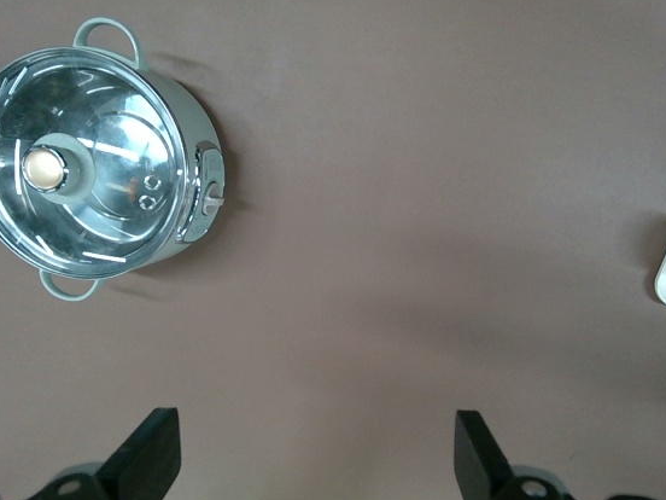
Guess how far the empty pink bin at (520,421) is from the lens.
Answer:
I don't see any empty pink bin in this image.
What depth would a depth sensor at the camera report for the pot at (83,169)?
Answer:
18.6 inches
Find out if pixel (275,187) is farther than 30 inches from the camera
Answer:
Nope
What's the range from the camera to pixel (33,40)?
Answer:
24.2 inches
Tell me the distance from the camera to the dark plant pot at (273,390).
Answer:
I can't see the dark plant pot here.
